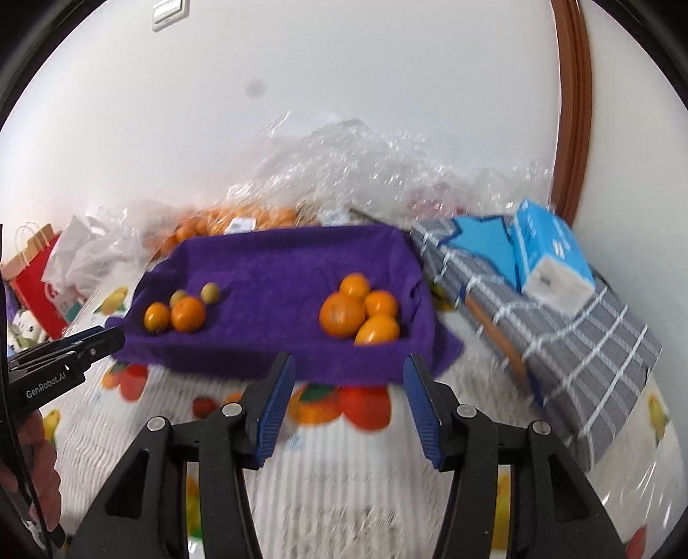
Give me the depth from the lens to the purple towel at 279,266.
About 33.9cm.

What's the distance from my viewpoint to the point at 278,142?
About 40.5cm.

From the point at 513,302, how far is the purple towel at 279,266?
About 27.8cm.

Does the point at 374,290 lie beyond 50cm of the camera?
No.

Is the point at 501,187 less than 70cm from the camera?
Yes.

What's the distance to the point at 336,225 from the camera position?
About 35.4cm.

